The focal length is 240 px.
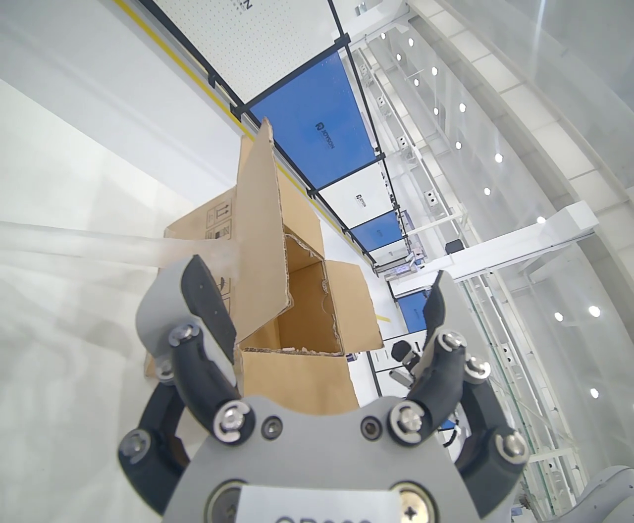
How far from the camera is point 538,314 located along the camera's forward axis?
18.178 ft

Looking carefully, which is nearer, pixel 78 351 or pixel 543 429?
pixel 78 351

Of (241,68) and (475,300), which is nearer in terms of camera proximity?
(241,68)

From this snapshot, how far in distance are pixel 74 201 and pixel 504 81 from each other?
7.352 metres

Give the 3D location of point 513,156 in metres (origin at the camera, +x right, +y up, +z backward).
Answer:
(4.288, 2.345, -5.040)

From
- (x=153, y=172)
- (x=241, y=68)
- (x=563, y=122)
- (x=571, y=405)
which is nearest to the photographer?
(x=153, y=172)

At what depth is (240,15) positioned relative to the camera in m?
1.541

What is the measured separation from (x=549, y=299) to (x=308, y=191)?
6.354 meters

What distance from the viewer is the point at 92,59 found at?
979 millimetres

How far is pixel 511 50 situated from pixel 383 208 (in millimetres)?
4643

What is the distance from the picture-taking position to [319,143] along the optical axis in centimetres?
264.9

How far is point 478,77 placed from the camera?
16.658ft

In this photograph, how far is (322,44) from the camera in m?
1.807

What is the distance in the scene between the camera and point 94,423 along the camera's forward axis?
0.766 feet

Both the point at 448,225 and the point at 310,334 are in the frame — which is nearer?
the point at 310,334

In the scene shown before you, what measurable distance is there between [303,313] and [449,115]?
7.662m

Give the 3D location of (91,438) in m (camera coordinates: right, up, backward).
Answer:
(-0.244, -0.187, -0.226)

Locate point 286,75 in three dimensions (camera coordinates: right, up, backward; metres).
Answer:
(-0.307, 1.608, -1.980)

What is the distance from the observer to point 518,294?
576.8 cm

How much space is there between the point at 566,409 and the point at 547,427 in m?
0.656

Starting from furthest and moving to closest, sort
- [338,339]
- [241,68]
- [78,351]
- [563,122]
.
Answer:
[563,122]
[241,68]
[338,339]
[78,351]

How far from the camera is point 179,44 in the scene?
163.2 cm

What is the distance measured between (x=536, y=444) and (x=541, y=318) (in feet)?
10.352
